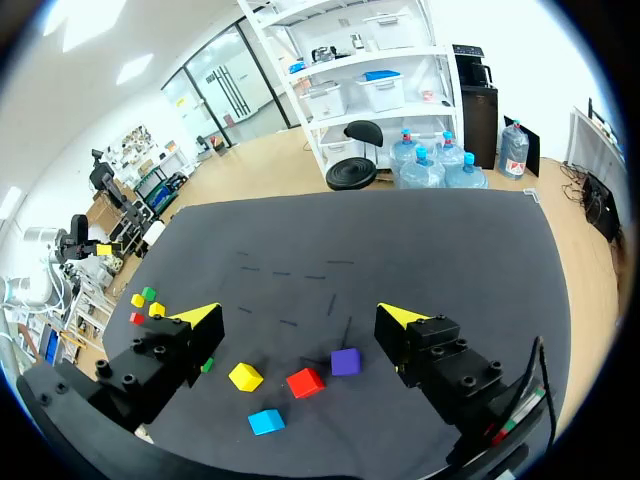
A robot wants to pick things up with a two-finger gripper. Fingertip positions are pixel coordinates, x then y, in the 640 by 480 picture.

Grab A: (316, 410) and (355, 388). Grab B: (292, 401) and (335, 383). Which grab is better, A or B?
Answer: B

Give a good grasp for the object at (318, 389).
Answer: [[291, 392], [327, 374]]

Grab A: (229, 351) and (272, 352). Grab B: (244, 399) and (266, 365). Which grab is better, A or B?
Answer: B

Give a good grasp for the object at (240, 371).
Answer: [[229, 372], [274, 378]]

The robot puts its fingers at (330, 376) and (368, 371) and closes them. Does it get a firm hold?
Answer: Yes

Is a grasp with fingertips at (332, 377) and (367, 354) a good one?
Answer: Yes

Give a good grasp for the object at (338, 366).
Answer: [[328, 366], [370, 361]]

